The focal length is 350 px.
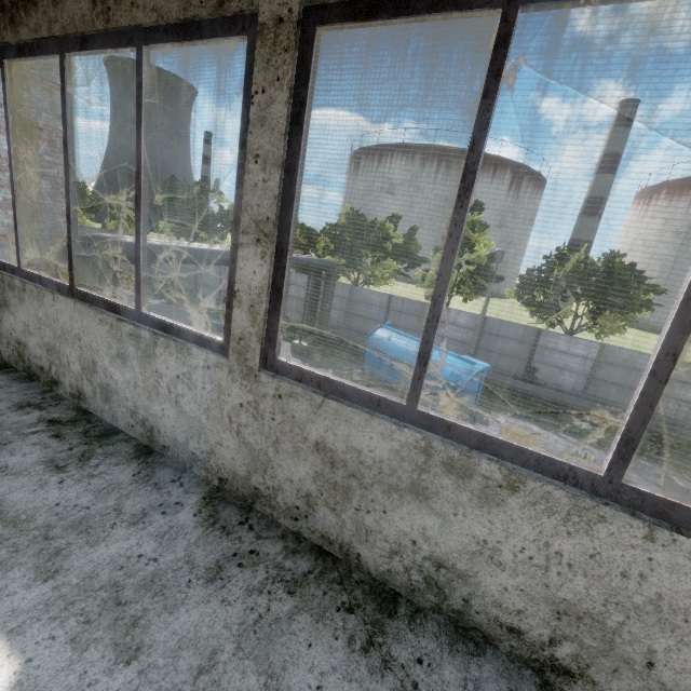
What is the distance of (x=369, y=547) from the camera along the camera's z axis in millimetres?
1637

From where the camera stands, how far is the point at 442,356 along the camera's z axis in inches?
546

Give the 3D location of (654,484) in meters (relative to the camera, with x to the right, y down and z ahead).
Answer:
(11.10, 4.98, 12.40)

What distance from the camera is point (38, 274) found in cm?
259

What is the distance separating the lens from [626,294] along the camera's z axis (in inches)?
771

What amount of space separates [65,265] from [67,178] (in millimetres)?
7795

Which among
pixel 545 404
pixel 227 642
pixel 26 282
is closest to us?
pixel 227 642

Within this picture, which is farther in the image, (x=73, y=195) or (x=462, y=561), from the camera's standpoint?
(x=73, y=195)

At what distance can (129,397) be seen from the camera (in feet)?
7.54

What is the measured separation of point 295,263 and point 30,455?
44.3 ft

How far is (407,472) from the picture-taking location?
1.48m

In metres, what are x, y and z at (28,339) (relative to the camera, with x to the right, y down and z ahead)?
(-2.55, -0.05, 2.78)

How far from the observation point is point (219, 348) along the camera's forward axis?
188 cm

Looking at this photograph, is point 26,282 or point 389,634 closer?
point 389,634

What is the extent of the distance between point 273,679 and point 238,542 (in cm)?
61

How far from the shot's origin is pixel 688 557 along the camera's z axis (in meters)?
1.09

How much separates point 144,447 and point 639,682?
104 inches

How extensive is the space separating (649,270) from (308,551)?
9812 centimetres

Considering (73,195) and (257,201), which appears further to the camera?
(73,195)

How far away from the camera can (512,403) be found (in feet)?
57.4

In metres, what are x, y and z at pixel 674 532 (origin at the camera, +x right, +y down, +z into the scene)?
(1.05, 0.60, 1.10)

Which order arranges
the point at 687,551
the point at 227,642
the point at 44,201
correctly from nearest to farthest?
1. the point at 687,551
2. the point at 227,642
3. the point at 44,201

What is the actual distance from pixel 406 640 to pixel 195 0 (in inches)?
114
